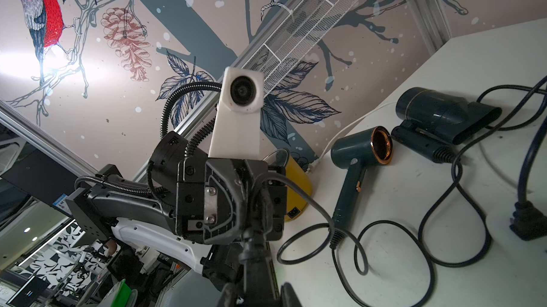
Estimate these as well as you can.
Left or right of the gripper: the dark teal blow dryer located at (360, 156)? right
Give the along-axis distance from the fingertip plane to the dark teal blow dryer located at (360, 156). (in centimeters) 34.6
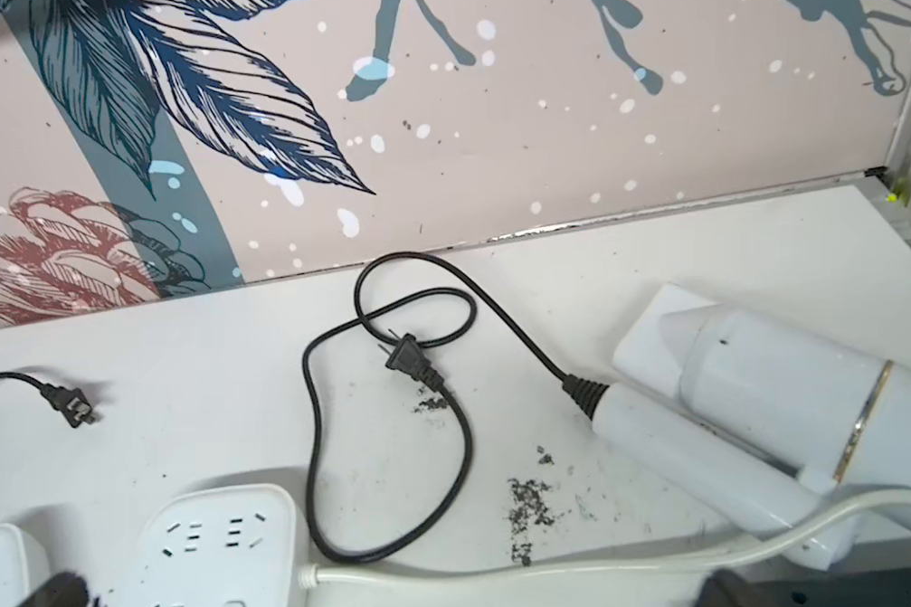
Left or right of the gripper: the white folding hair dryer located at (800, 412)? right
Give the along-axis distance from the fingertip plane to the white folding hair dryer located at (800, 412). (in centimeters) 17.3
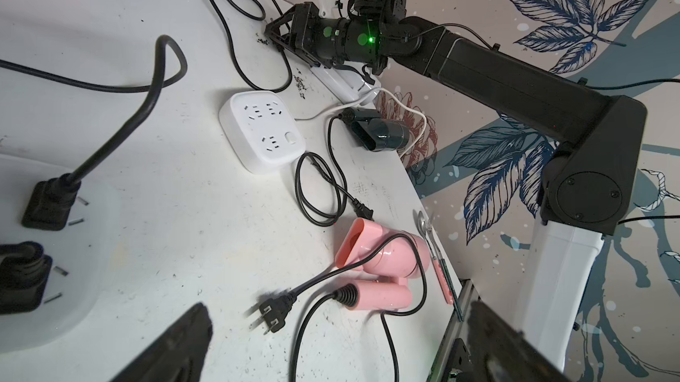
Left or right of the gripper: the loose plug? left
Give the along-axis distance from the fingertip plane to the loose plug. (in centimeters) 11.0
